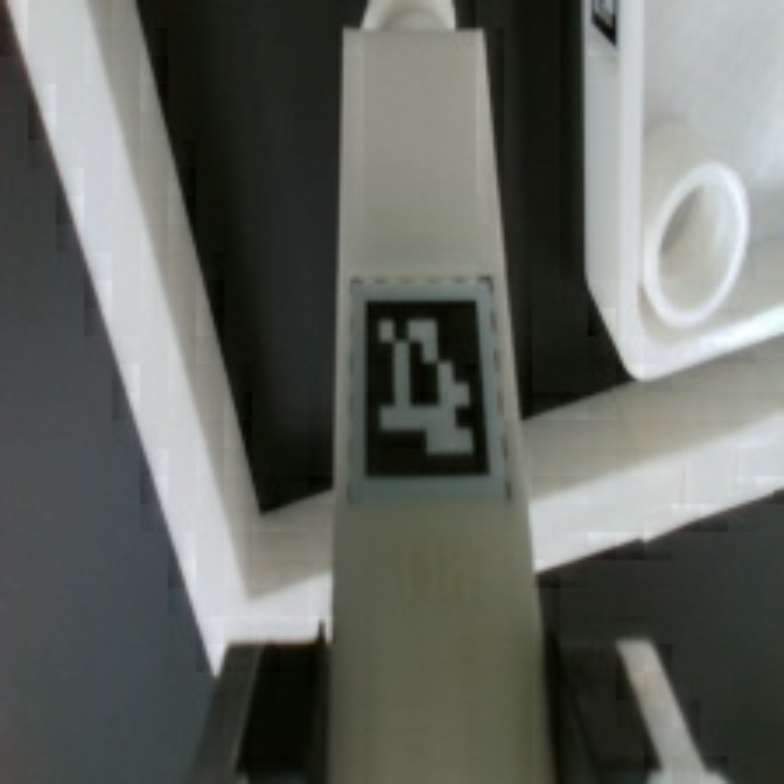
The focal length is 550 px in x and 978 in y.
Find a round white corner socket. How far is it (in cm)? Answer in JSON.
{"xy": [694, 218], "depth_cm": 19.9}
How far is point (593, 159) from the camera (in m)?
0.190
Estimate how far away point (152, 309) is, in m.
0.176
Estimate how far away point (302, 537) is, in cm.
22.7
